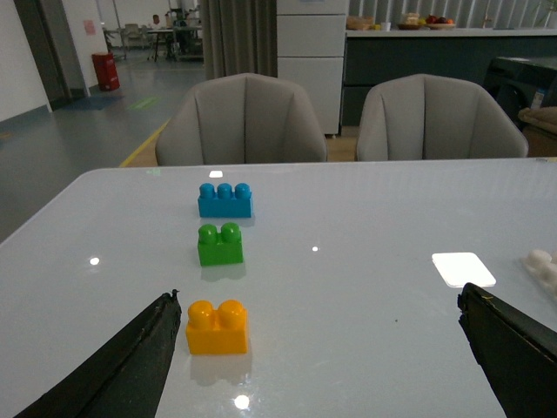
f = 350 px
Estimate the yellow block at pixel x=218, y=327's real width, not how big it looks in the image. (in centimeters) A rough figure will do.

6 cm

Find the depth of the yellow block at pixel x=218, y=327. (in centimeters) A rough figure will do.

The yellow block at pixel x=218, y=327 sits about 37 cm away.

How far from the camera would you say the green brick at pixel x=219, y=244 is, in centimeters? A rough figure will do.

Roughly 50 cm from the viewpoint.

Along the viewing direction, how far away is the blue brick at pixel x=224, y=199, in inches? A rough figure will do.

Depth: 24 in.

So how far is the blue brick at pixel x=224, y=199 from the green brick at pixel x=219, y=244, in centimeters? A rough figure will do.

I get 14 cm.

